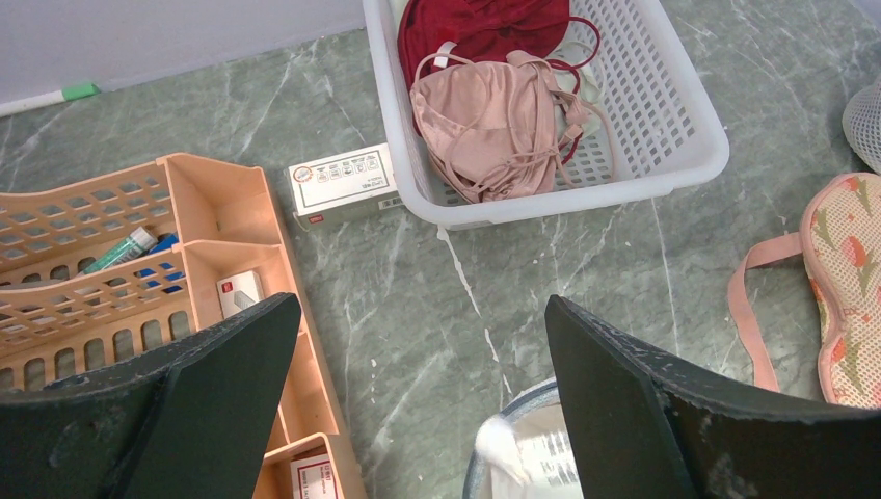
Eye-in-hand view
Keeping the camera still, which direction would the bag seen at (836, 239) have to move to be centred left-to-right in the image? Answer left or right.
Left.
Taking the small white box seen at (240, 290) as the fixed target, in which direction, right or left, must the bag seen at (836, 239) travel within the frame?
Left.
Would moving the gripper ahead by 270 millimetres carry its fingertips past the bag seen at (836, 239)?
Yes.
